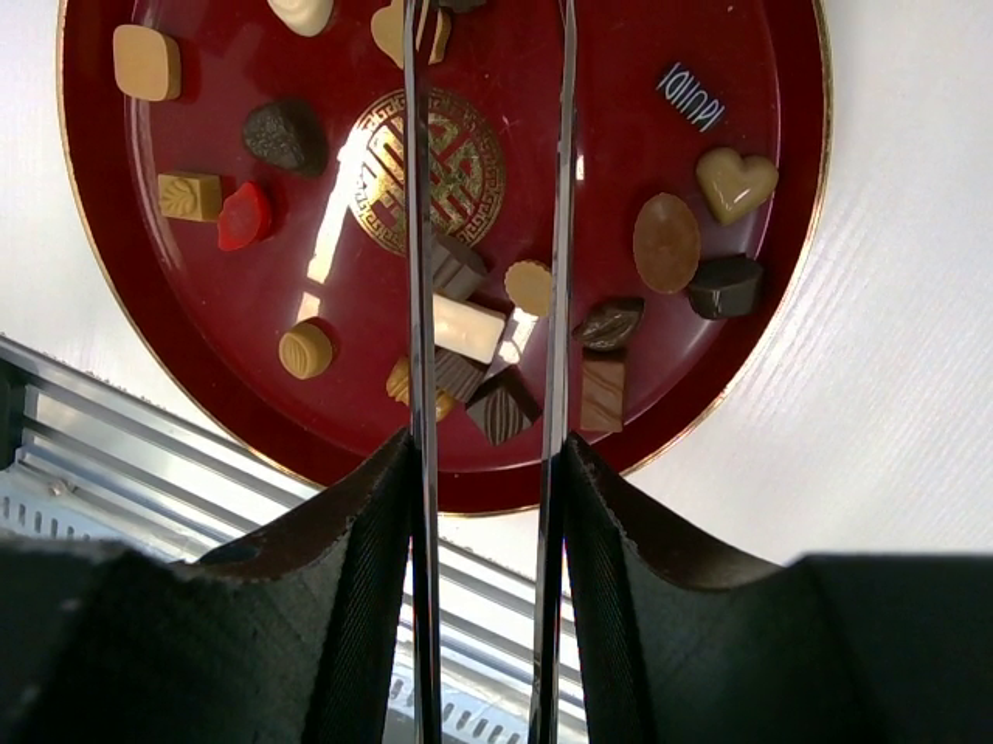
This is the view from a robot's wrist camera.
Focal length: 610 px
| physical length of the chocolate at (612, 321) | 0.027 meters |
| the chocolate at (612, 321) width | 0.019 meters |
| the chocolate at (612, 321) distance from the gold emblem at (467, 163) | 0.087 meters |
